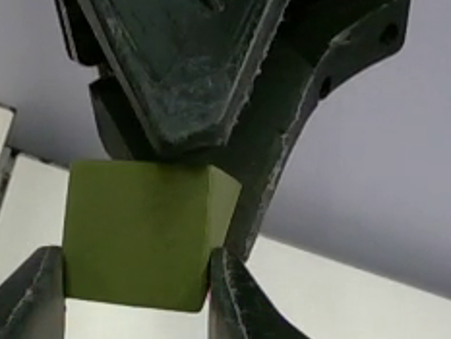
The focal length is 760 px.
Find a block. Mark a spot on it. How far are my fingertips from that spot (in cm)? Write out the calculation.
Where the fingertips would meet: at (136, 268), depth: about 14.9 cm
Block: at (140, 231), depth: about 14.7 cm
Ahead = object depth - fingertip depth = 14.7 - 14.9 = -0.2 cm
Right of the fingertips: about 0.1 cm
Down from the fingertips: about -0.7 cm
Distance = sqrt(ahead^2 + right^2 + down^2) = sqrt((-0.2)^2 + 0.1^2 + (-0.7)^2) = 0.7 cm
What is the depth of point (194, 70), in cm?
15.3
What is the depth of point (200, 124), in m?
0.143
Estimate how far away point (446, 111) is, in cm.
72.8
